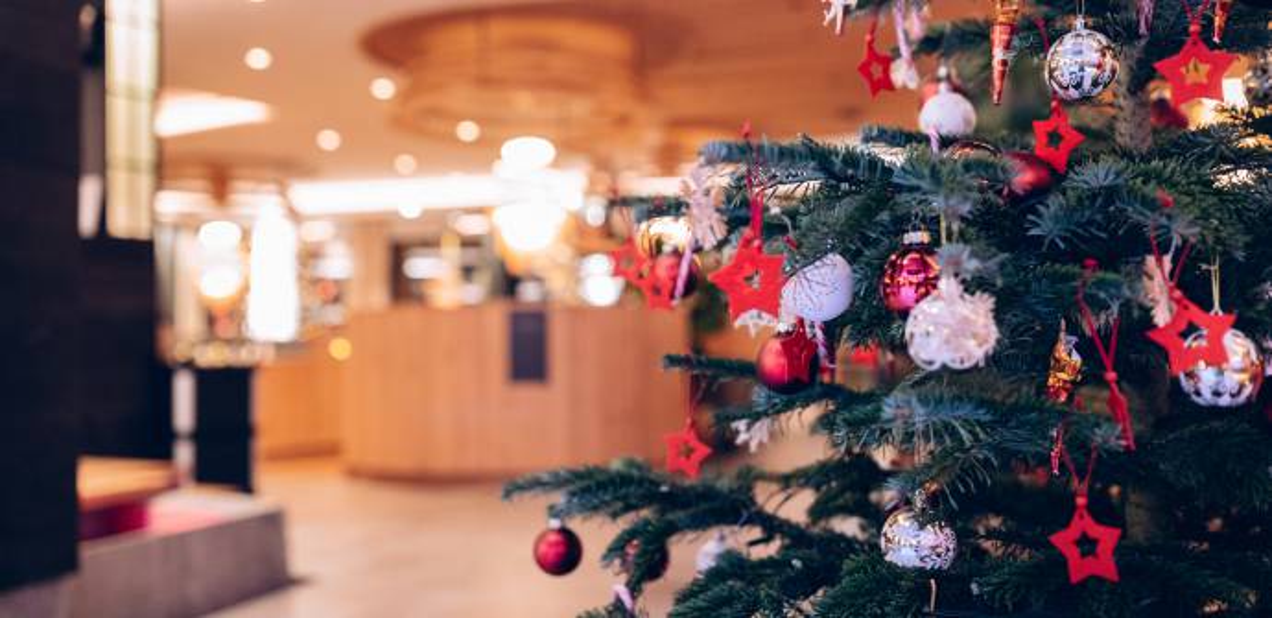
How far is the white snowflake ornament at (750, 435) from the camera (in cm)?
155.6
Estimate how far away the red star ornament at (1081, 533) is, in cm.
119.3
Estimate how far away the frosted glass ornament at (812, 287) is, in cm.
121.9
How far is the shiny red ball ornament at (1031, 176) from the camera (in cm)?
119.0
